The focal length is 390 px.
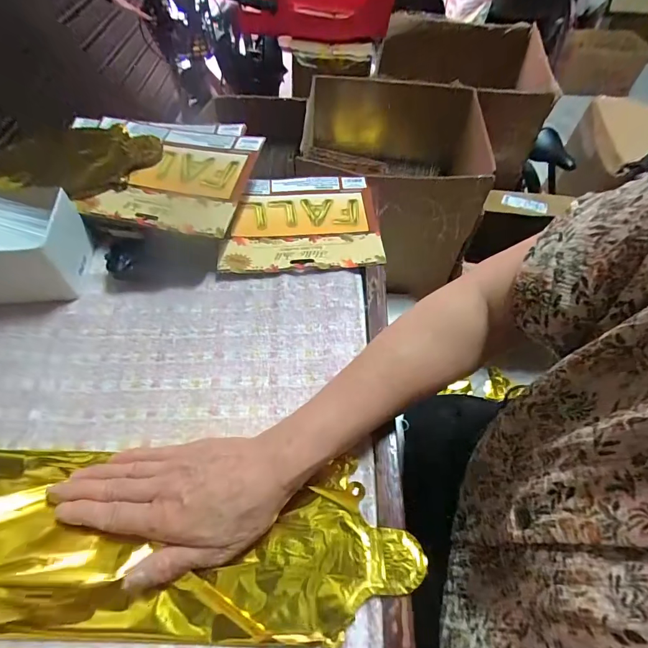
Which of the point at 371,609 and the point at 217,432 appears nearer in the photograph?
the point at 371,609

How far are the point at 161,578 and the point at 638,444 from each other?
1.022 feet

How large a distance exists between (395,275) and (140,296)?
2.708ft

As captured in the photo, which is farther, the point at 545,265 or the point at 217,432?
the point at 217,432

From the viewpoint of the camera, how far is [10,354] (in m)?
0.39

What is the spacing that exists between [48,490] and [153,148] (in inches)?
15.53

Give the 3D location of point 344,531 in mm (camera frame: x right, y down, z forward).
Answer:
(15, 160, 301)

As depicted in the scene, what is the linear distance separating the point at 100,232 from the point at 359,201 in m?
0.32

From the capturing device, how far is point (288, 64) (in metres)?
1.48

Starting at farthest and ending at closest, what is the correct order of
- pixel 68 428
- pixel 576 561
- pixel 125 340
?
pixel 125 340 > pixel 68 428 > pixel 576 561

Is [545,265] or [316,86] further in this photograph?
[316,86]

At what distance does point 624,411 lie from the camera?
0.22m

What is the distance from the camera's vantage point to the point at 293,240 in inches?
18.55

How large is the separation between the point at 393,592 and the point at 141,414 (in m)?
0.26

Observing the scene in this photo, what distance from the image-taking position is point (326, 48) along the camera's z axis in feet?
4.14

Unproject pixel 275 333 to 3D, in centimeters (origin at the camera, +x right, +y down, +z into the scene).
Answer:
(-5.1, 1.0, 41.0)

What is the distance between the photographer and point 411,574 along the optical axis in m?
0.28

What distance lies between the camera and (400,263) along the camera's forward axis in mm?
1093

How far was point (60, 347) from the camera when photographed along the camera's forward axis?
1.301ft

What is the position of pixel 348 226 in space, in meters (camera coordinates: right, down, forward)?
(0.030, -0.122, 0.486)

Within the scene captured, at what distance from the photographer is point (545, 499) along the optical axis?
25.3cm

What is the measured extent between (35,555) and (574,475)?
36.7 cm

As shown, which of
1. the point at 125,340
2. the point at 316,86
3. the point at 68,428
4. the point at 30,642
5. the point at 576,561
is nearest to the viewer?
the point at 576,561
